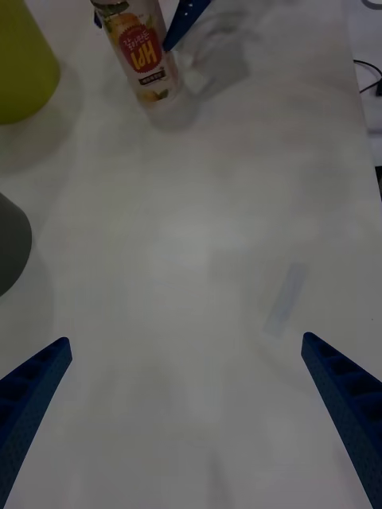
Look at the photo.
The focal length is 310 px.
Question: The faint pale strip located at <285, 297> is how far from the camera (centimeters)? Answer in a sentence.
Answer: Looking through the camera, the faint pale strip located at <285, 297> is about 33cm away.

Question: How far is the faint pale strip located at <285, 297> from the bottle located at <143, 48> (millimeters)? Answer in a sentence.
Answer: Measured point to point, the faint pale strip located at <285, 297> and the bottle located at <143, 48> are 322mm apart.

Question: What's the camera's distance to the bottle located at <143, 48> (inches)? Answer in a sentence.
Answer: From the lens, the bottle located at <143, 48> is about 14in away.

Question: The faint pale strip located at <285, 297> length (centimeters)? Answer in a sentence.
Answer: Based on the photo, the length of the faint pale strip located at <285, 297> is estimated at 8cm.

